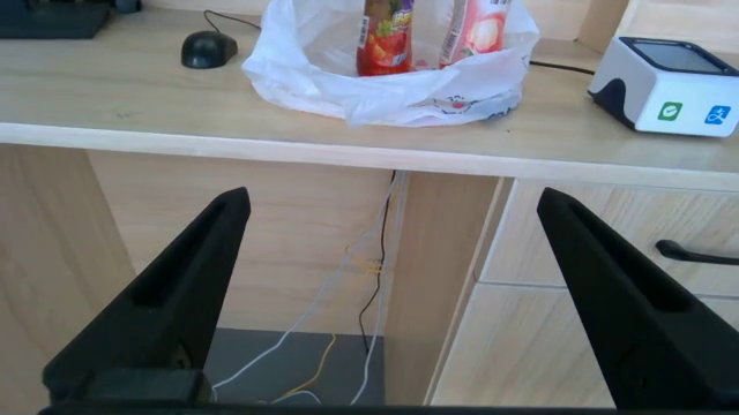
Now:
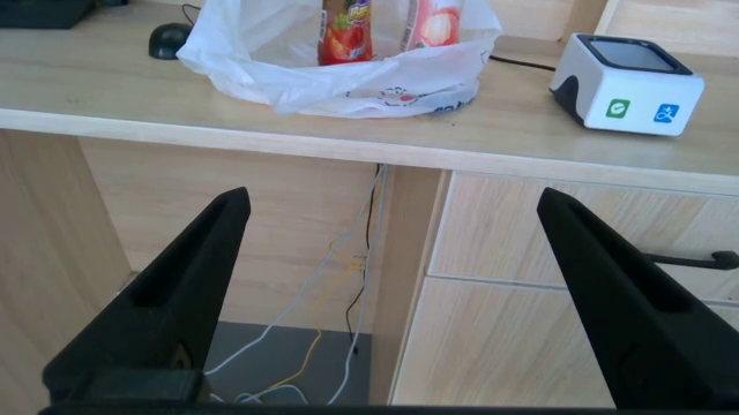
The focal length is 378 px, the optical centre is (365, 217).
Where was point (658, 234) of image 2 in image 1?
[711, 234]
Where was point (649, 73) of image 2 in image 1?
[701, 75]
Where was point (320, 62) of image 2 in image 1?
[360, 69]
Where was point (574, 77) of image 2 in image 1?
[619, 80]
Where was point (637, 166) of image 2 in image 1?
[698, 169]
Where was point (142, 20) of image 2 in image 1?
[161, 27]
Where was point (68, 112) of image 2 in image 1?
[120, 128]
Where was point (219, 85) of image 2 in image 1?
[267, 95]
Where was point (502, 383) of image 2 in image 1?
[542, 384]
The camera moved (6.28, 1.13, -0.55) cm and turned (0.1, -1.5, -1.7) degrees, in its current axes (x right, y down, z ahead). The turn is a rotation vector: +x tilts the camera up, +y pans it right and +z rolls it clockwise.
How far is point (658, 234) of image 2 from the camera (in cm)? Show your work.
Match in image 1: (711, 234)
Lens distortion: small
Corrected for the turn = (711, 234) rotated by (-0.1, 1.5, 1.7) degrees = (729, 246)
Disparity in x = 729 - 658 = 71 px
Pixels from centre = 729 - 365 = 364 px
Depth = (focal length × move right - pixels from centre × move ahead) / disparity = (378 × 6.28 - 364 × (-0.55)) / 71 = (2373.84 - (-200.2)) / 71 = 2574.04 / 71 = 36.3 cm
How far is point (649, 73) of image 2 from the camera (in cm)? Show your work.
Match in image 1: (701, 75)
Lens distortion: too large to triangulate
Depth ≈ 33.5 cm
